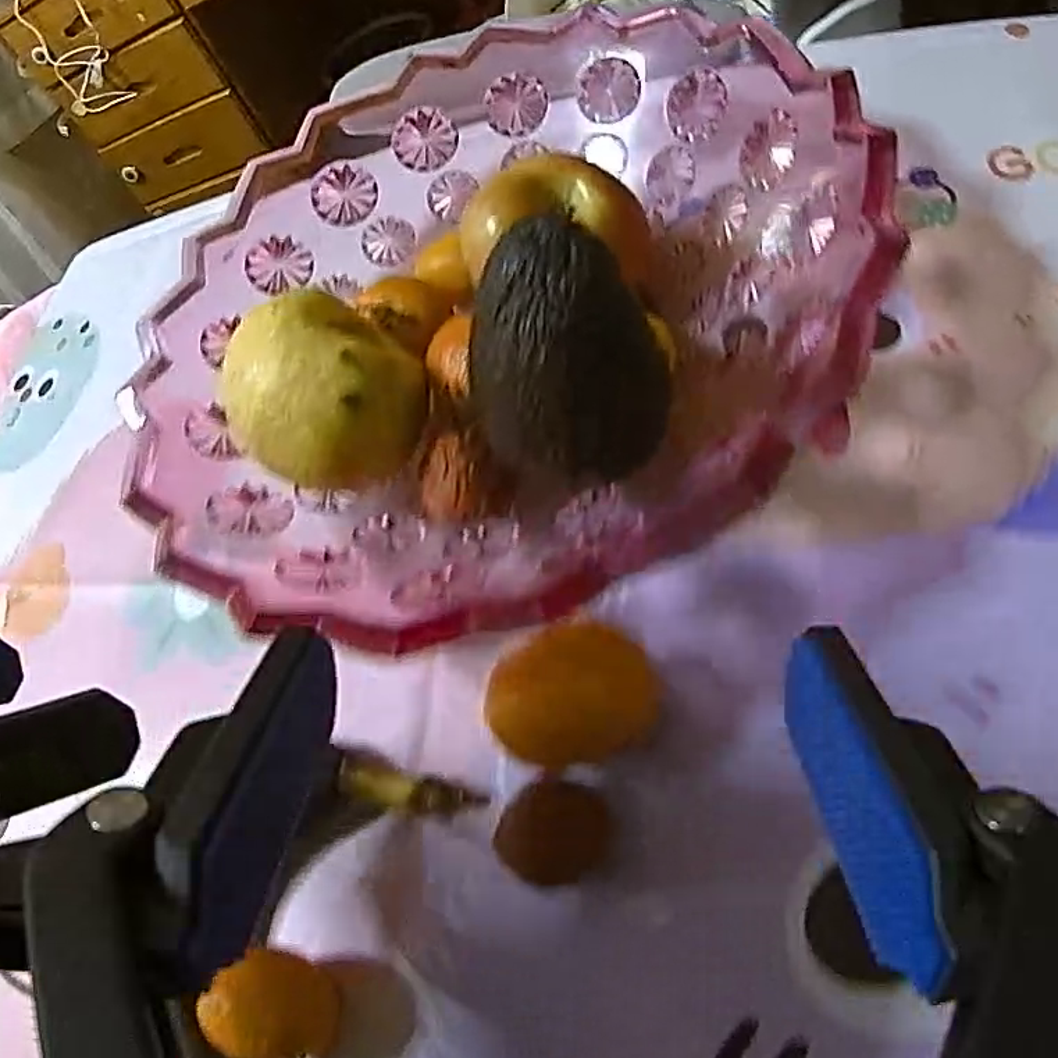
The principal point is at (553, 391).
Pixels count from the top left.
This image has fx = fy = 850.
1. From the gripper camera's point of view, where exactly is the avocado? Please answer with x, y, z in millimetres using the axes x forward, y right, z down.
213, 2, -13
2. I need the 3D location of the wooden dresser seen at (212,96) in the camera's coordinate frame (x forward, y right, z down). What is it in millimetres?
1236, -566, -523
